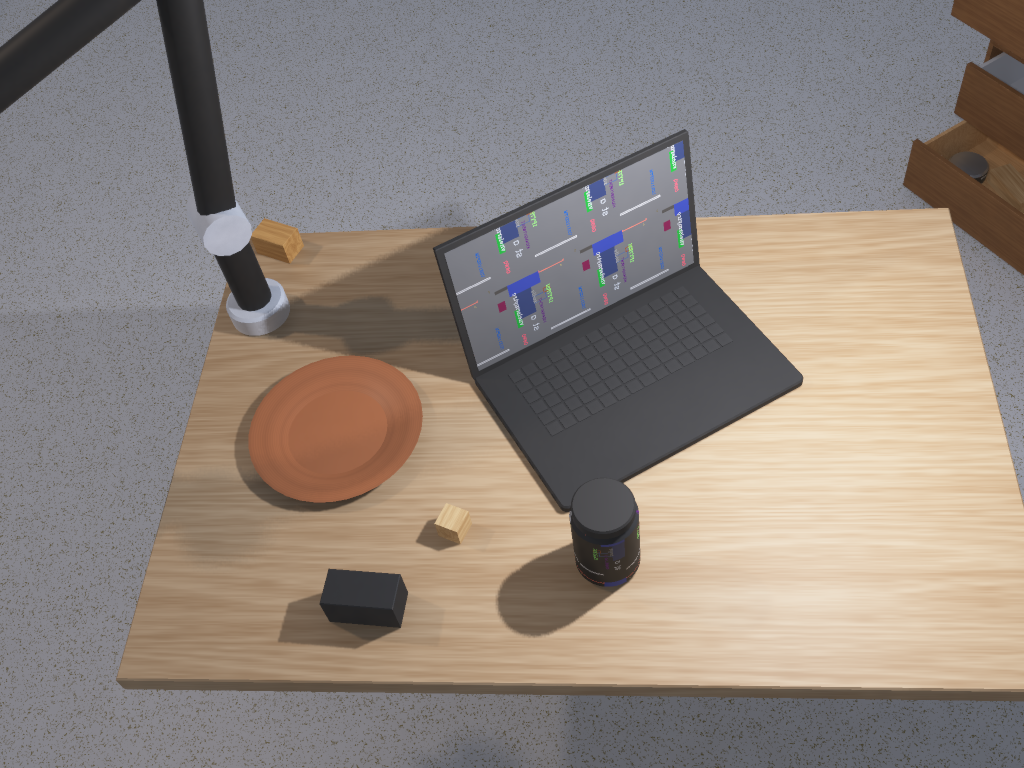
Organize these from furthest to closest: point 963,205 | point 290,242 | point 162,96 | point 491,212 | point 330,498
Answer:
point 162,96 → point 491,212 → point 963,205 → point 290,242 → point 330,498

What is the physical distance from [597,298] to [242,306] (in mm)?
473

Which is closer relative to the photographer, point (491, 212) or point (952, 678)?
point (952, 678)

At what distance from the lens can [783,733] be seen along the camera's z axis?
176.3 cm

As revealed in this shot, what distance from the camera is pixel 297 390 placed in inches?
55.42

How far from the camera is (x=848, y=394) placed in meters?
1.324

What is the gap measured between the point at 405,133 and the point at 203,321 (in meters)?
0.713

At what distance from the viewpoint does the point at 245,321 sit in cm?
146.1

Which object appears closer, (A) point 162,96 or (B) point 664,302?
(B) point 664,302

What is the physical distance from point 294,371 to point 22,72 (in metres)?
0.487

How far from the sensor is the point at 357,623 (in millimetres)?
1213

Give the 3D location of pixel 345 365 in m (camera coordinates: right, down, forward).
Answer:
(-0.216, -0.024, 1.420)

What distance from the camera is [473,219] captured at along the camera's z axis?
2.537 metres

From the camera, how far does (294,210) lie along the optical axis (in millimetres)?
2623

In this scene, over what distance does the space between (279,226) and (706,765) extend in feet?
3.502

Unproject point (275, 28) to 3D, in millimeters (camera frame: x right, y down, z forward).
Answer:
(-664, -998, 3075)

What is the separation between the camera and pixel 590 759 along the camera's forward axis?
1.773 m
